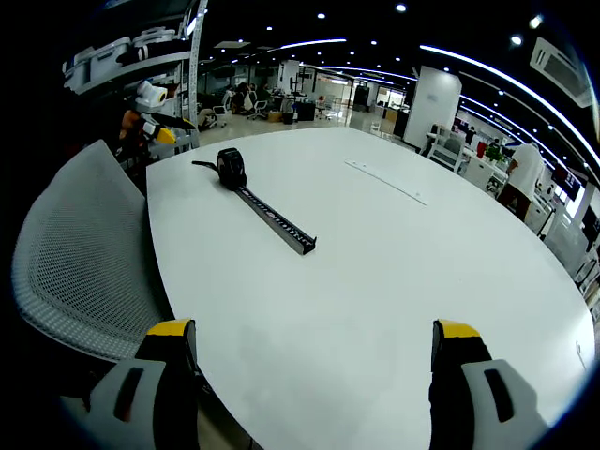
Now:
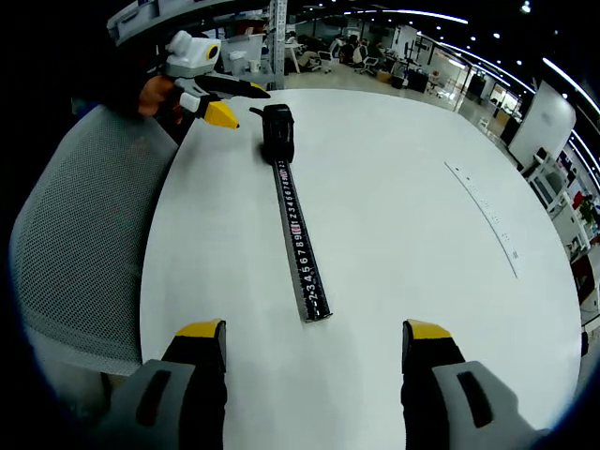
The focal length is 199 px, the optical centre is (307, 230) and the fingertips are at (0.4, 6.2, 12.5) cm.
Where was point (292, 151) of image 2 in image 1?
[245, 179]
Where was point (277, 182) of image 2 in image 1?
[245, 198]
